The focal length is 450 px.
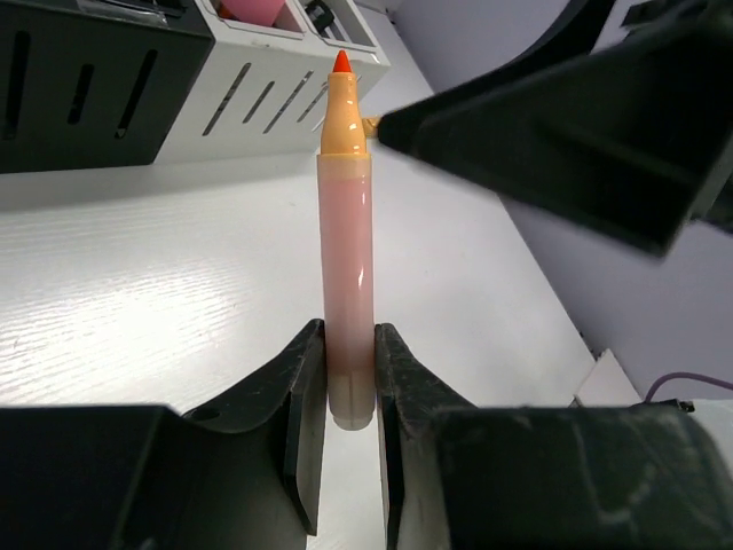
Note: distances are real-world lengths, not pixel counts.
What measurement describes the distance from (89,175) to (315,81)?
0.596 feet

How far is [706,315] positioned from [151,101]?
74.0 cm

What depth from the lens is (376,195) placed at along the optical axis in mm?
519

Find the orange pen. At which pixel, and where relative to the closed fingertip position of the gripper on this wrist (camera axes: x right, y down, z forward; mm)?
(346, 253), offset (0, -23, -33)

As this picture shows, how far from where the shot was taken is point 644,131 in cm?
12.2

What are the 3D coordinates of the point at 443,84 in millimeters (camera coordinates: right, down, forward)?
(134, -358, 812)

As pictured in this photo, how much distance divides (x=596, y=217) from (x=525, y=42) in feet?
2.316

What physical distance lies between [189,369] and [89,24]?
20.1 centimetres

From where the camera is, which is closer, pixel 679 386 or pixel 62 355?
pixel 62 355

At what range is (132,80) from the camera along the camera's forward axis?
0.855ft

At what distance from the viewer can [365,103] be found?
0.602 meters

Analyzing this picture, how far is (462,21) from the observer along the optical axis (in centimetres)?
76.6

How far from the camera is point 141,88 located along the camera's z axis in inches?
10.65

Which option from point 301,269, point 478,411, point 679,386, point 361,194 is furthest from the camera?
point 679,386

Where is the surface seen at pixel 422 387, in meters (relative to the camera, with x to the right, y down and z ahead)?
(0.010, 0.021, 0.089)

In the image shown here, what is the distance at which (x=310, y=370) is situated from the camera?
0.104 m

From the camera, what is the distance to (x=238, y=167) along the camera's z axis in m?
0.403

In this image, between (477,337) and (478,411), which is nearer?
(478,411)
